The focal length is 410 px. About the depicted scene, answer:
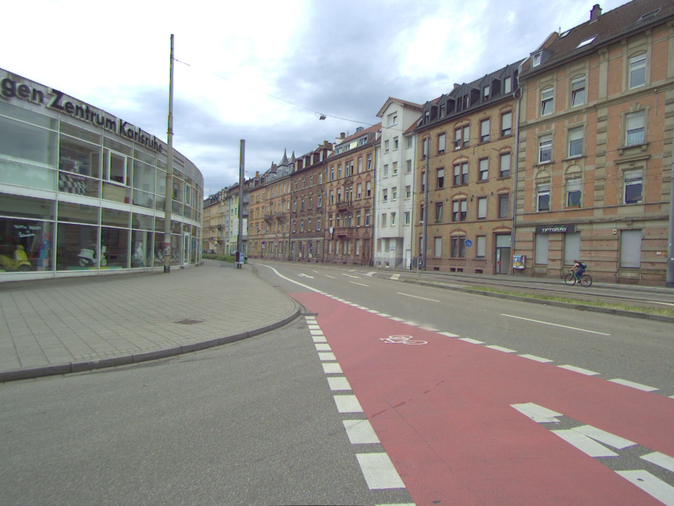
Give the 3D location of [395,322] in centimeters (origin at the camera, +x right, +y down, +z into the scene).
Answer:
(131, 149, 934)

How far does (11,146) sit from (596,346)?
21.6 metres

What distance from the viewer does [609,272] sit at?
28.0m

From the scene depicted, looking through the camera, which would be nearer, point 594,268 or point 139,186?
point 139,186

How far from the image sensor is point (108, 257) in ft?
76.2

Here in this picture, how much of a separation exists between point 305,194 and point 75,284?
55363 mm

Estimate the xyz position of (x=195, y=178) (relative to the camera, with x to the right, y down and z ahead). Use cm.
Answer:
(-1068, -536, 3084)

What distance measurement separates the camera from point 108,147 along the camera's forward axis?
18.9 meters

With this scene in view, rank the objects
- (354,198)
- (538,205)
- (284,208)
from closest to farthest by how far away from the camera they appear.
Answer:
(538,205) → (354,198) → (284,208)

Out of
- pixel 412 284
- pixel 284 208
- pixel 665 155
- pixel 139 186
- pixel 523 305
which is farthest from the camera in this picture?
pixel 284 208

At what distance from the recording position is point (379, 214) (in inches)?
1935

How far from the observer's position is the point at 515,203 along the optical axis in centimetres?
3415

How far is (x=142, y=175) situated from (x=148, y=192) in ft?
3.13

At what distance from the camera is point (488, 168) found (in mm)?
36606

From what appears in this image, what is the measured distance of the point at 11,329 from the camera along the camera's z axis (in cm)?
683

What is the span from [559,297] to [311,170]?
55686mm

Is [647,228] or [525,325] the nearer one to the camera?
[525,325]

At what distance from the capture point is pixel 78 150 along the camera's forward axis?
18050 mm

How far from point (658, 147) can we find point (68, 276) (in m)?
32.3

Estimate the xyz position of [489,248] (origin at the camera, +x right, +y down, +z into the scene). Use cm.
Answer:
(1312, -32, 3632)

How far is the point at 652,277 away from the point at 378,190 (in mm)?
28847

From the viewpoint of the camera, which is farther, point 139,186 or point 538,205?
point 538,205

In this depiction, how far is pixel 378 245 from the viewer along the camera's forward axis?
50.5m
